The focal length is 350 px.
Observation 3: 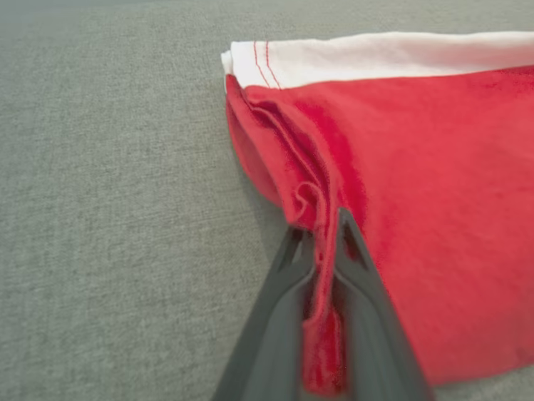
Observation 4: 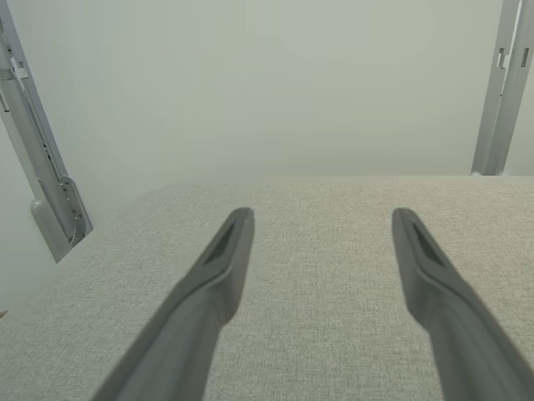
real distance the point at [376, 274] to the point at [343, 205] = 0.125 metres
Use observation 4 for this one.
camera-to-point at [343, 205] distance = 0.399 metres
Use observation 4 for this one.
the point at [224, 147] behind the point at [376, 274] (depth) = 0.512 metres
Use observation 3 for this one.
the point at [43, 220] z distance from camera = 0.139 metres
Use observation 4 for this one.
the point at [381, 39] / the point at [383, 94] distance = 0.104 metres
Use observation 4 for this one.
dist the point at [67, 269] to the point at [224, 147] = 0.474 metres
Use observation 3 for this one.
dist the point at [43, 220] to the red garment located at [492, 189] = 0.169 metres
